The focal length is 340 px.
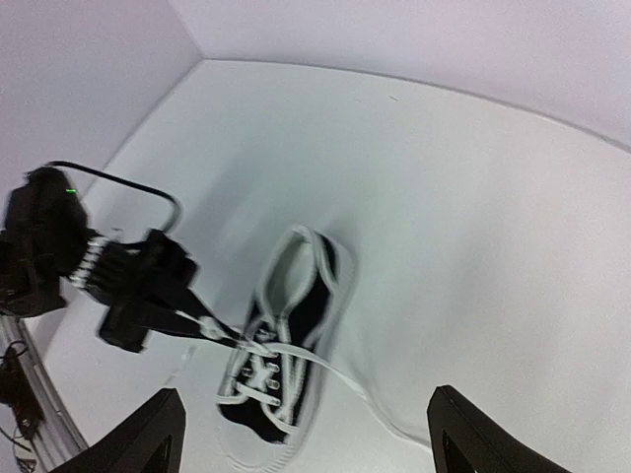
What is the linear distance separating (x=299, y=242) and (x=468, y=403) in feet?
0.86

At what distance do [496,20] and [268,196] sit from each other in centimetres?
37.8

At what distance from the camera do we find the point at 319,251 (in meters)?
0.29

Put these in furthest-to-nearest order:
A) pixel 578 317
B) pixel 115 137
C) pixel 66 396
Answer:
pixel 115 137, pixel 66 396, pixel 578 317

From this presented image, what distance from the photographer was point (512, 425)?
0.765ft

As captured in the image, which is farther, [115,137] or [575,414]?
[115,137]

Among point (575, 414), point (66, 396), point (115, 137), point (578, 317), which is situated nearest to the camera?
point (575, 414)

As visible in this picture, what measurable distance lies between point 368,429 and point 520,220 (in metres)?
0.26

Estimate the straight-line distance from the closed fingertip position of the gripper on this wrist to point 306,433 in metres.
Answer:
0.23

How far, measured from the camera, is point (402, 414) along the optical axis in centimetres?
27.1

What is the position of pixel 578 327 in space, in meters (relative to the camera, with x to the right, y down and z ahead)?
(0.261, 0.088, 0.248)

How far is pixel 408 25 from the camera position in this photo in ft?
1.32

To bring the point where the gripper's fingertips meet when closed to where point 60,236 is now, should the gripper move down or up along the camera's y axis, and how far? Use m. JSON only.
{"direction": "up", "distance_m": 0.052}

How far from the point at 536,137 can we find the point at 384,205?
8.87 inches

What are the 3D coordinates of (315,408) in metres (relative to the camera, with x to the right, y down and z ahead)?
(0.007, 0.165, 0.298)

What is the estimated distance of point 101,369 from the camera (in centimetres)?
39.4

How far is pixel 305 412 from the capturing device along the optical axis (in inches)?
10.82

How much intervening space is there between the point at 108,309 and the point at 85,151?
51.4cm

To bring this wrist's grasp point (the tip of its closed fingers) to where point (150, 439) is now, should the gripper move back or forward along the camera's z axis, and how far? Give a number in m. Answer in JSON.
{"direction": "back", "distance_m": 0.022}

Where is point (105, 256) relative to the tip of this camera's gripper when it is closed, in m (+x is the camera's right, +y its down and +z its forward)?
(-0.117, -0.041, 0.078)

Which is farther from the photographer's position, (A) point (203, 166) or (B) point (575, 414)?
(A) point (203, 166)

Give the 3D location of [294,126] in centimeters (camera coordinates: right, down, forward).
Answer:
(-2.1, -16.4, 48.5)

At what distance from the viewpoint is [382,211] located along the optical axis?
37.5 centimetres

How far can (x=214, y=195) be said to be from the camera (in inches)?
18.48

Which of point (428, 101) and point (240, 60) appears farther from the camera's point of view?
point (240, 60)

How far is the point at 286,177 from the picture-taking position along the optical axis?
0.44m

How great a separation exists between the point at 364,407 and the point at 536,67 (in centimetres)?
45.7
